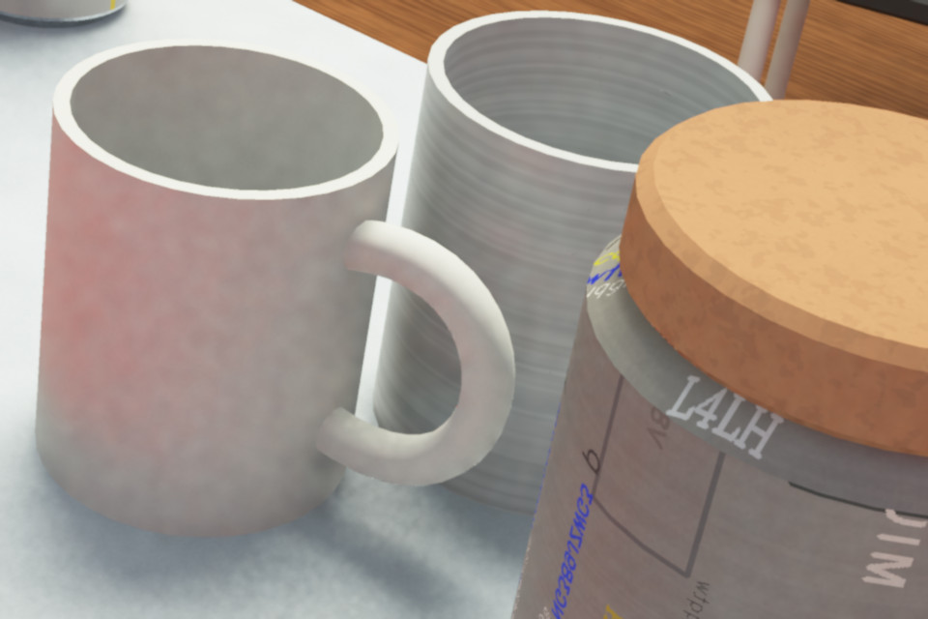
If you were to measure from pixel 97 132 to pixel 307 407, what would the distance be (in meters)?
0.070

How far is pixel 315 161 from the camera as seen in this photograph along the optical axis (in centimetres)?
40.0

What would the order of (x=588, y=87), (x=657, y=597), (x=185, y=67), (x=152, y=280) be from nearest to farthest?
(x=657, y=597), (x=152, y=280), (x=185, y=67), (x=588, y=87)

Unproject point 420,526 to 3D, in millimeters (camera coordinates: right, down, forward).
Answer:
(-9, 44, 395)

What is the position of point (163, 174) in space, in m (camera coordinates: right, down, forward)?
(-0.063, -0.028, 0.405)

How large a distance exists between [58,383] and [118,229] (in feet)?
0.144

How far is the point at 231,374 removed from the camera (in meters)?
0.361

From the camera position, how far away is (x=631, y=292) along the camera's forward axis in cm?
25.0

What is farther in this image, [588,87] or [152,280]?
[588,87]

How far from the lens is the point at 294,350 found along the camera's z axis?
36.4cm

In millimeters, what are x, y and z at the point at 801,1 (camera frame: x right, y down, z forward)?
(418, -381, 2384)

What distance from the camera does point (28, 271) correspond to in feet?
1.484

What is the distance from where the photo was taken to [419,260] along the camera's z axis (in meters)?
0.353

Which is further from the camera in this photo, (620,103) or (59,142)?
(620,103)

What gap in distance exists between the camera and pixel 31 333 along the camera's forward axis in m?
0.431

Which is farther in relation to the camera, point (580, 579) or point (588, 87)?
point (588, 87)

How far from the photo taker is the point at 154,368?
360 mm

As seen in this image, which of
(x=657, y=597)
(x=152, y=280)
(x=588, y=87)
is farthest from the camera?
(x=588, y=87)

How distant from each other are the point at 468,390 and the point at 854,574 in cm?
13.0

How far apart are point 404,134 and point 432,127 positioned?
0.162 m

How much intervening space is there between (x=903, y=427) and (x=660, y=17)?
282.3cm

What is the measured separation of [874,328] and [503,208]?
15.1 cm

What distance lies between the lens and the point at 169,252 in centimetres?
34.7
